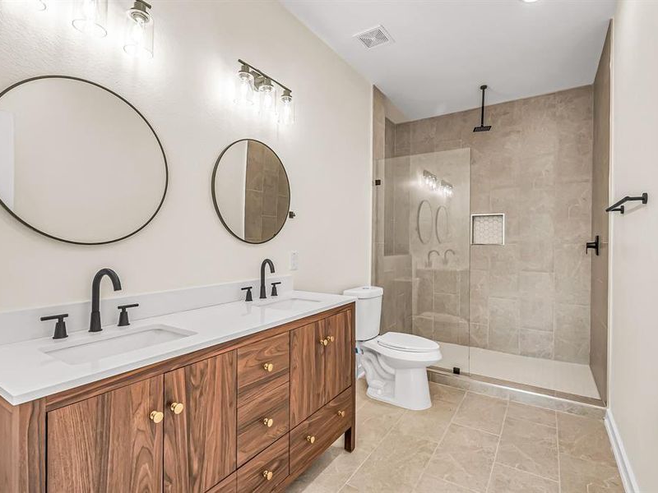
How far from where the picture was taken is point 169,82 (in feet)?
5.06

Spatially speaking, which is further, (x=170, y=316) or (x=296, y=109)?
(x=296, y=109)

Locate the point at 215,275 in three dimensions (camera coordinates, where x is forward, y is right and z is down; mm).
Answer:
(1756, -561, 145)

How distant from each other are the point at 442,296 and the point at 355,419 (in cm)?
156

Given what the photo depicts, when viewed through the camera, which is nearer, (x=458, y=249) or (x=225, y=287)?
(x=225, y=287)

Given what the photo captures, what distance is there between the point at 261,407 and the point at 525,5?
263 centimetres

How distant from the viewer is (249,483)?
1.29m

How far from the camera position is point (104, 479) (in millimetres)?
881

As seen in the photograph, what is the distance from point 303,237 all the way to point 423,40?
1.62 metres

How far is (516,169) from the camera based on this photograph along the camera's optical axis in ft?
11.6

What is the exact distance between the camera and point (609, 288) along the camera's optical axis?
2.27 metres

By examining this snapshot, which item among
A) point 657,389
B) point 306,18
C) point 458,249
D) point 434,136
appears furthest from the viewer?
point 434,136

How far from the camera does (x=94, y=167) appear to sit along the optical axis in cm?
129

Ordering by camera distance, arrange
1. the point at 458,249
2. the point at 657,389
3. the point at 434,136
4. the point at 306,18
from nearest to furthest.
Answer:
the point at 657,389, the point at 306,18, the point at 458,249, the point at 434,136

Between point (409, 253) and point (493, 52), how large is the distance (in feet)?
5.77

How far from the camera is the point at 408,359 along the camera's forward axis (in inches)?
95.8

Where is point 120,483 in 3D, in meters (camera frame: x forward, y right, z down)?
(0.91, -0.54, 0.61)

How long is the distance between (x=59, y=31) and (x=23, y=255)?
76 cm

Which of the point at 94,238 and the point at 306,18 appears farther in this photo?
the point at 306,18

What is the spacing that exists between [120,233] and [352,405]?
1.45 meters

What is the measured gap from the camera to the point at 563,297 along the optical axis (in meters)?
3.32

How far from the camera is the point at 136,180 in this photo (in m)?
1.41

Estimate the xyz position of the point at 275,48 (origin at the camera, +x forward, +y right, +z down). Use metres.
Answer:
(2.12, -0.32, -1.18)
